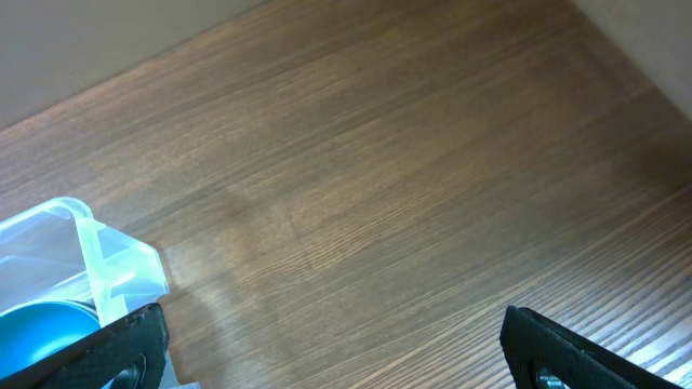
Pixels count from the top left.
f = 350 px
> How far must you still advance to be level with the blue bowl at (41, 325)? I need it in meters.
About 0.192 m.
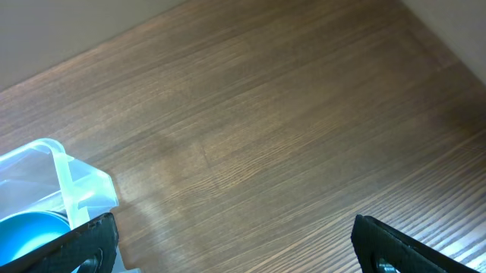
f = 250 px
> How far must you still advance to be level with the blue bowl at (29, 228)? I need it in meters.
About 0.188 m.
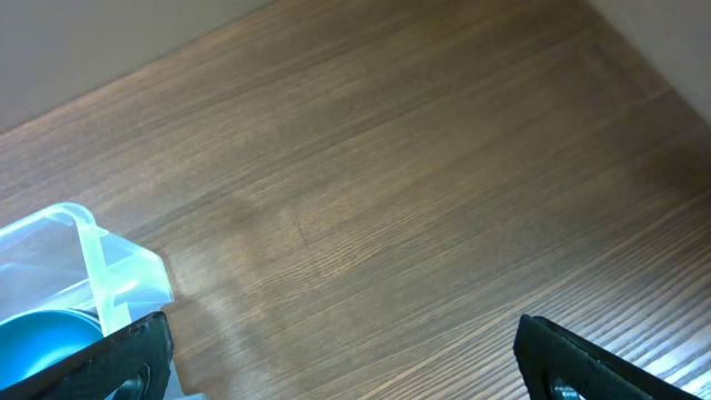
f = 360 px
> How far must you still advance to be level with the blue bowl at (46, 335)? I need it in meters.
About 0.189 m.
